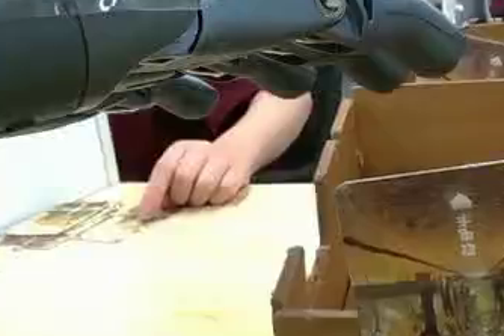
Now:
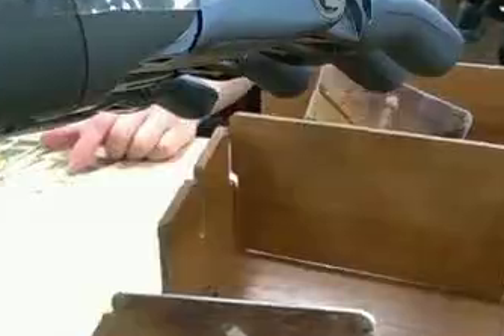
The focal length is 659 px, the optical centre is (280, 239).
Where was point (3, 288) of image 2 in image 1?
[105, 323]
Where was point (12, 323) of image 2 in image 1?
out of view
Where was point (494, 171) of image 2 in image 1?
out of view
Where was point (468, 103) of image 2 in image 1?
out of view
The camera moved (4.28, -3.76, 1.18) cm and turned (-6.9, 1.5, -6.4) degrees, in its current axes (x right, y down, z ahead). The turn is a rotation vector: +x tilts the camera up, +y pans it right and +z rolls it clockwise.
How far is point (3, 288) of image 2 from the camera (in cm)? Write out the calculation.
Match in image 1: (105, 323)
Lens distortion: small
Without the rotation = (105, 323) rotated by (6.9, -1.5, 6.4) degrees = (84, 223)
Parallax in x = 84 − 3 = 81 px
Pixels from centre = 84 − 280 = -196 px
Depth = (focal length × move right − pixels from centre × move ahead) / parallax = (659 × 4.28 − (-196) × 1.18) / 81 = (2820.52 − (-231.28)) / 81 = 3051.8 / 81 = 37.7 cm
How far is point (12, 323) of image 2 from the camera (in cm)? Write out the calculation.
Match in image 1: out of view, so can't triangulate
Depth by eye ≈ 34.3 cm
